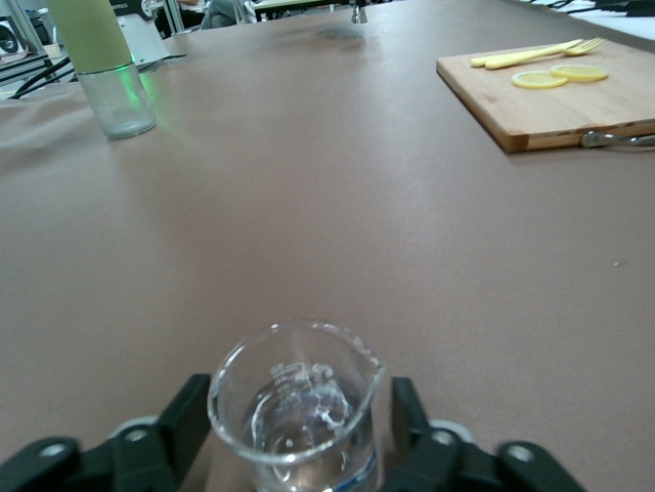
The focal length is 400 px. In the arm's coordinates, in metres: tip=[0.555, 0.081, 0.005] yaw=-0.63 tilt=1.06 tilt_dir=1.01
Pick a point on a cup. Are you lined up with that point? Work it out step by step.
Cup: pixel (290, 399)
Spot straight below the gripper: (304, 391)
Gap right in the picture ≈ -0.003 m
Gap up in the picture ≈ -0.007 m
Picture right, in the arm's axes = (cos(yaw), sin(yaw)) = (cos(-0.63), sin(-0.63)) = (0.808, -0.589)
Picture up, in the arm's axes = (-sin(yaw), cos(yaw)) = (0.589, 0.808)
Move = gap right * picture right + gap up * picture up = -0.003 * (0.808, -0.589) + (-0.007) * (0.589, 0.808) = (-0.007, -0.004) m
Target = tip + move = (0.555, 0.081) + (-0.007, -0.004) = (0.548, 0.077) m
Length of the move = sqrt((-0.007)^2 + (-0.004)^2) = 0.008 m
Lined up (within 0.02 m)? 0.008 < 0.02, so yes
